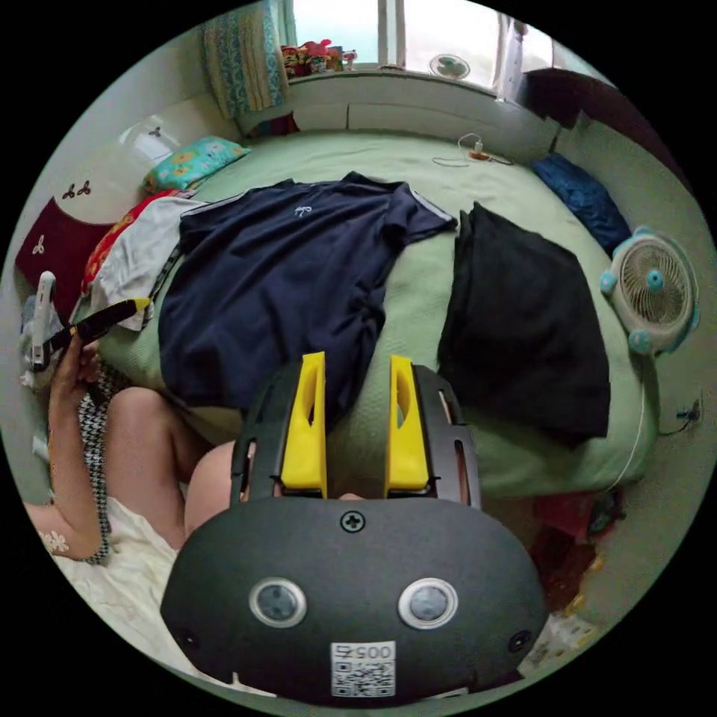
(1) I'm wondering how far the spot at pixel (368, 238) is from the spot at pixel (335, 285). Use centimeters.
Solution: About 10.9 cm.
(2) How far is the spot at pixel (240, 284) away from the spot at pixel (212, 381) (centimeters)?
Solution: About 14.8 cm.
(3) Please tell me the depth of the spot at pixel (333, 208) as seen from the camera. Use centimeters.
Solution: About 31.8 cm.
(4) camera to the spot at pixel (242, 259) distance pls
Use centimeters.
Solution: About 28.9 cm.
(5) How far away does the spot at pixel (240, 284) sit from the point where this was shot (centimeters)?
Solution: About 27.0 cm.
(6) please estimate depth for the spot at pixel (335, 285)
Use centimeters.
Solution: About 25.4 cm.
(7) What's the depth to the spot at pixel (212, 381) (centimeters)?
Solution: About 23.5 cm.
